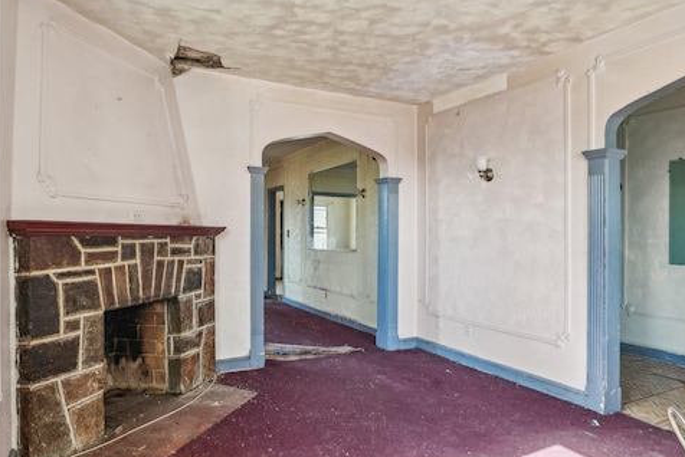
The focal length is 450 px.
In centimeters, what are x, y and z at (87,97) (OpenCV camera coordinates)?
(-153, -78, 267)

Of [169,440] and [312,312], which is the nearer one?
[169,440]

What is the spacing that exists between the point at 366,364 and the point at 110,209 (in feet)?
8.54

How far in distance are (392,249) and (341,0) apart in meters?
2.62

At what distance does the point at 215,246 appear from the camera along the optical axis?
12.4 feet

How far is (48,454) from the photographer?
2205 mm

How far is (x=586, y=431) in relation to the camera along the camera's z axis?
277 centimetres

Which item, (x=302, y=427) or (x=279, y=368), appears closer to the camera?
(x=302, y=427)

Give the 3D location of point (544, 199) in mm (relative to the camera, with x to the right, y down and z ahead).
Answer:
(1555, -221, 3520)

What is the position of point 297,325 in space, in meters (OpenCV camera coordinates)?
(-0.62, 1.33, 6.01)

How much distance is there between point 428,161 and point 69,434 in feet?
12.6

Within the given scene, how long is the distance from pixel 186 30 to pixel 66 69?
80 cm

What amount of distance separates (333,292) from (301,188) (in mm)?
1858

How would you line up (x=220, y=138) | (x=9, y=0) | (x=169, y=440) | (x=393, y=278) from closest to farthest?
(x=9, y=0) → (x=169, y=440) → (x=220, y=138) → (x=393, y=278)

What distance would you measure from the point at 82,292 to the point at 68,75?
1253 millimetres

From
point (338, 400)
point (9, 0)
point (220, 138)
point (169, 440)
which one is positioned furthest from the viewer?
point (220, 138)

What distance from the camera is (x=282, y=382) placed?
11.8 ft

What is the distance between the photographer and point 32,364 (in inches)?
84.6

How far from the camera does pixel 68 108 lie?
99.9 inches

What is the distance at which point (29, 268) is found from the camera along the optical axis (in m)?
2.16

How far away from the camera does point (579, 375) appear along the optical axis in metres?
3.22

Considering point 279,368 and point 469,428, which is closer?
point 469,428

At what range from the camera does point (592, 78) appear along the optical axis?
320cm
